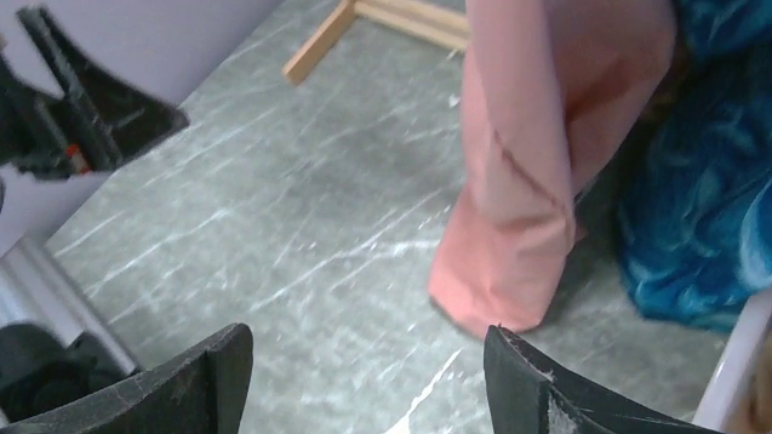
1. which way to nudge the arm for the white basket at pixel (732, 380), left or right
right
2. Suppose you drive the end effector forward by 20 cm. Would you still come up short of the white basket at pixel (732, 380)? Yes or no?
No
